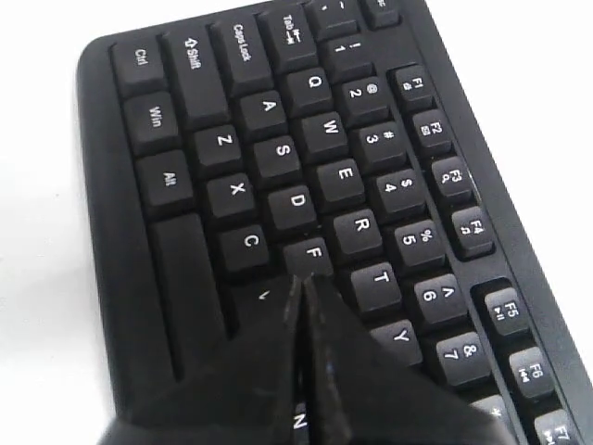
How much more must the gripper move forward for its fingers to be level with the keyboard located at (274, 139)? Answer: 0.060 m
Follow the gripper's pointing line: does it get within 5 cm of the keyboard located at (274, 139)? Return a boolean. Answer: true
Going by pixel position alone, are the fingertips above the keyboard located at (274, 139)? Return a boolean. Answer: false
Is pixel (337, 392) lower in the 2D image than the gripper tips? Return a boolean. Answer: true
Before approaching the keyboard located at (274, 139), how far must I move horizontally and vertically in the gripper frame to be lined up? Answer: left by 0.009 m, then up by 0.038 m
